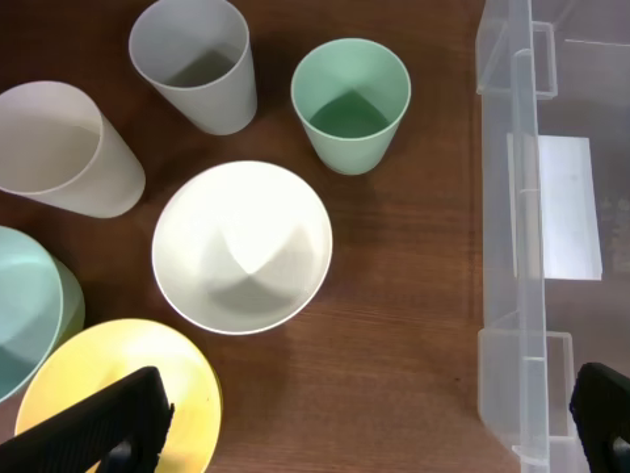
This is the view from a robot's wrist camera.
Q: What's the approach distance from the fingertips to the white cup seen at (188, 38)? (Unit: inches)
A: 11 in.
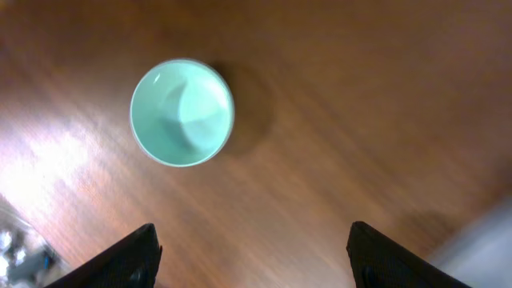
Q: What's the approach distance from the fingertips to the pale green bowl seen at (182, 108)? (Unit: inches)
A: 10 in.
